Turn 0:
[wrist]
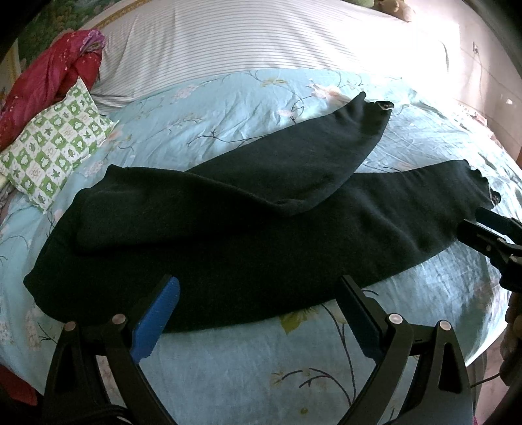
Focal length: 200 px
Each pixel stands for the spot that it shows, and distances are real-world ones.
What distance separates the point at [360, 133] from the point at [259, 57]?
40.3 cm
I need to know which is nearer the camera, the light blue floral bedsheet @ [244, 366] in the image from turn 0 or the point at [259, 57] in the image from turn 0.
the light blue floral bedsheet @ [244, 366] in the image from turn 0
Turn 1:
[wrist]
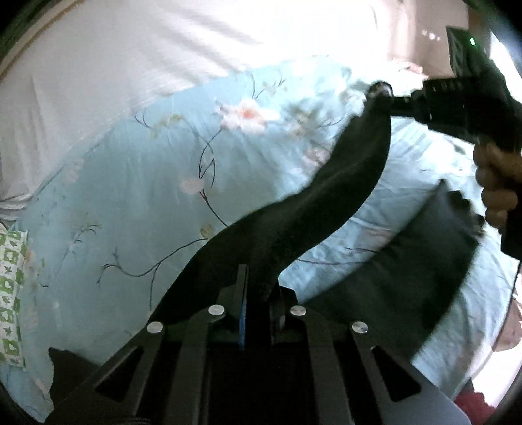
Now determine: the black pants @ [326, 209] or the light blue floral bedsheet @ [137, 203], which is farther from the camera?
the light blue floral bedsheet
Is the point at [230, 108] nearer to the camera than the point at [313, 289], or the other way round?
the point at [313, 289]
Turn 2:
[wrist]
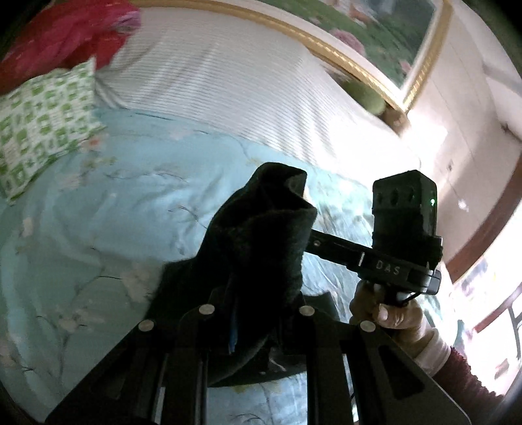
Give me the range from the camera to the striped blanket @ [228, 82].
48.9 cm
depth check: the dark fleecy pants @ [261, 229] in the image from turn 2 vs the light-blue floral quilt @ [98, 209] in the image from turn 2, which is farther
the light-blue floral quilt
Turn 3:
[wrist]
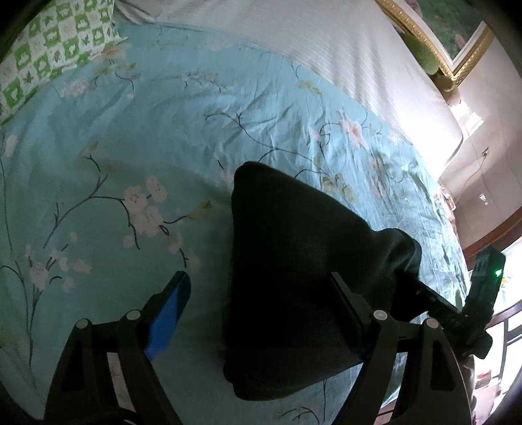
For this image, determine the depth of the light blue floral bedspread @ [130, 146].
17.9 cm
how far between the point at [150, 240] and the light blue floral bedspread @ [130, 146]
11.3 cm
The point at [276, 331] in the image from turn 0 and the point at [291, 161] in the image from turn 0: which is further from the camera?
the point at [291, 161] in the image from turn 0
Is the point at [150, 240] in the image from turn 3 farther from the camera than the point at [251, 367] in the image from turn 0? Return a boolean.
true
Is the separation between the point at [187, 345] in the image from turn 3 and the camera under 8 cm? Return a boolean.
false
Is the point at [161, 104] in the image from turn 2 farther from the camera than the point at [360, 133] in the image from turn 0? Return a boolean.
true
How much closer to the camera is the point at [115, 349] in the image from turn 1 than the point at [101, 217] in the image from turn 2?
11.8 cm
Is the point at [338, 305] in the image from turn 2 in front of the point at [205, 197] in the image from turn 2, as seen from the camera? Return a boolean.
true
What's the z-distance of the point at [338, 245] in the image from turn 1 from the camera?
20.9 cm
